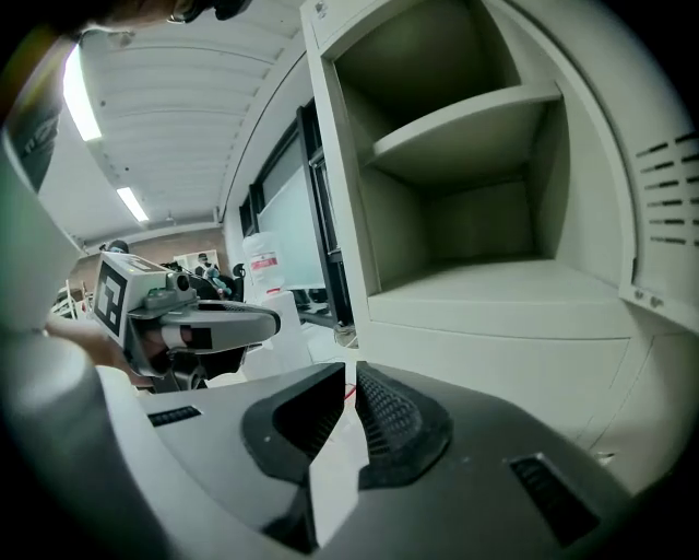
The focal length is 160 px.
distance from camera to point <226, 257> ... 3.51 m
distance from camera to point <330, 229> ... 1.28 m
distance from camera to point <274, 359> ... 1.20 m
